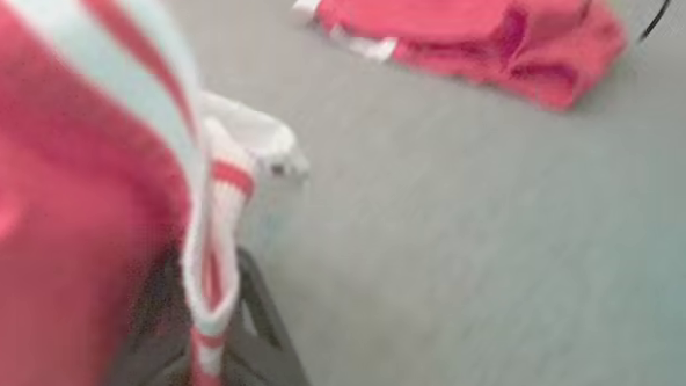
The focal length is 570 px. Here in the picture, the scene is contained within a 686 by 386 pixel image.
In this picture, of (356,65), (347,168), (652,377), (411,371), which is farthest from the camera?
(356,65)

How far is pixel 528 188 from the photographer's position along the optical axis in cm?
24.1

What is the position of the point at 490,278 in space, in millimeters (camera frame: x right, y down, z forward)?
(46, 28, 196)

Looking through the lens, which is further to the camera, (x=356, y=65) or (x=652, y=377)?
(x=356, y=65)

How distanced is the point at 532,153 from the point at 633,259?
5.9 centimetres

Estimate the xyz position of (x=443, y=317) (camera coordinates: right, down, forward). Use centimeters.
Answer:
(2.9, 3.7, 17.8)

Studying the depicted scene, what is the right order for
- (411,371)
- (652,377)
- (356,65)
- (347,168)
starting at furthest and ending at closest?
1. (356,65)
2. (347,168)
3. (652,377)
4. (411,371)

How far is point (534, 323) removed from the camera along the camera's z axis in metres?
0.186

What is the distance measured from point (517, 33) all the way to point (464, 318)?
20.3 centimetres

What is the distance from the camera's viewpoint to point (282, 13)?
35.6cm

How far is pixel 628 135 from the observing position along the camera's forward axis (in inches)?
11.55

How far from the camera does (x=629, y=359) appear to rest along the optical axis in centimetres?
18.5

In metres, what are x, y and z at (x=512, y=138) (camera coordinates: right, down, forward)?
(0.071, -0.023, 0.269)

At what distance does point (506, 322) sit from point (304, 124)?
0.113 m

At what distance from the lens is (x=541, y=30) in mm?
332

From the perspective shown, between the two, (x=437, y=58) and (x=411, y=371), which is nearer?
(x=411, y=371)

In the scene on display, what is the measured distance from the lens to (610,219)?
23.8 cm

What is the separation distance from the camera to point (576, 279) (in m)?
0.206

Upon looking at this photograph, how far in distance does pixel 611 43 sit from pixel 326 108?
176 millimetres

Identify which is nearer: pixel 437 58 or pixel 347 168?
pixel 347 168

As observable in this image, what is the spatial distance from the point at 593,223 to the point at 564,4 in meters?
0.152

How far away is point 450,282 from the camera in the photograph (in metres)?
0.190

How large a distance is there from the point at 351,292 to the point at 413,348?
24 mm
